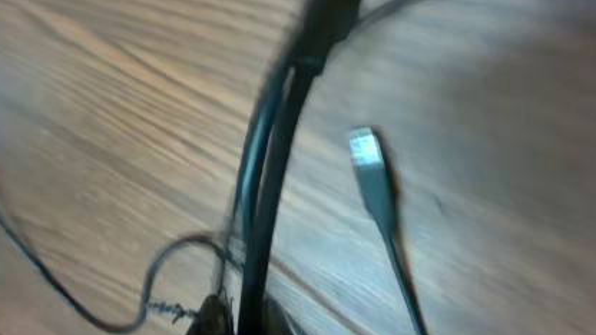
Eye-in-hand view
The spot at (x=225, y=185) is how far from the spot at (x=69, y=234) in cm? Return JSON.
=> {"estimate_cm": 15.5}
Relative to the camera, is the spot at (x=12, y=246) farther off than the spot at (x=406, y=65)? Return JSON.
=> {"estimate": true}
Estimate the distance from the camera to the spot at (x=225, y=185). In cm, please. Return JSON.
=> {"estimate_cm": 25.4}
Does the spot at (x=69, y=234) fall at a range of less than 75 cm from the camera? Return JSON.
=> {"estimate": true}
